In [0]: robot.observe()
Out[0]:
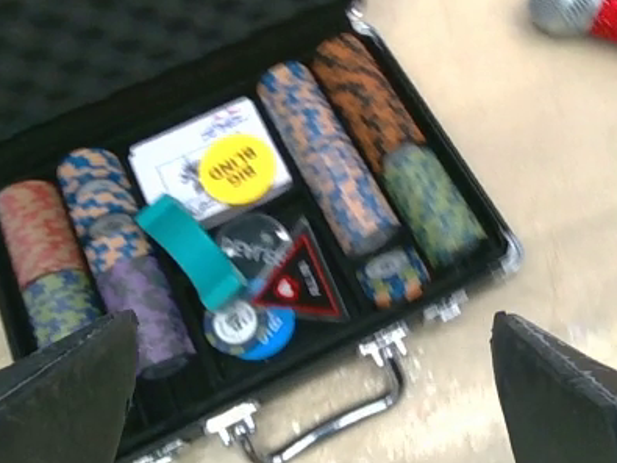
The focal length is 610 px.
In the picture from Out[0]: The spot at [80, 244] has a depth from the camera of 390 millimeters.
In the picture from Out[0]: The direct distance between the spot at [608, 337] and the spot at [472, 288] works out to 96 millimeters.
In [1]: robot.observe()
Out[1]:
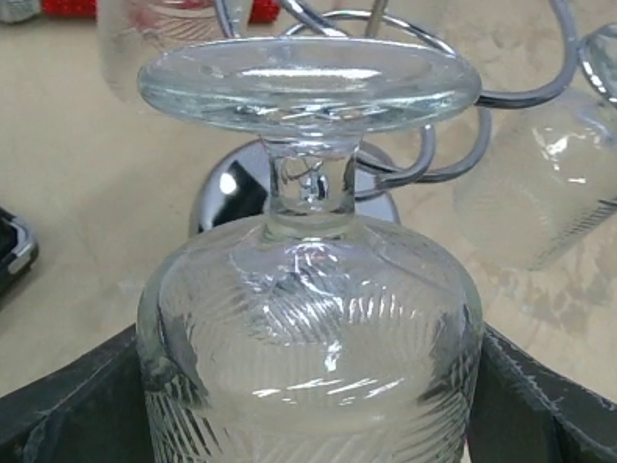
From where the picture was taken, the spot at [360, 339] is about 101 millimeters away.
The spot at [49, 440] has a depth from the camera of 81 millimeters.
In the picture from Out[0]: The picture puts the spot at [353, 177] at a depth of 375 millimeters.
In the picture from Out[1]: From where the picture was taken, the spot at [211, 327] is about 102 millimeters away.
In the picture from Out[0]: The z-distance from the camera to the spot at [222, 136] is 409 millimeters.
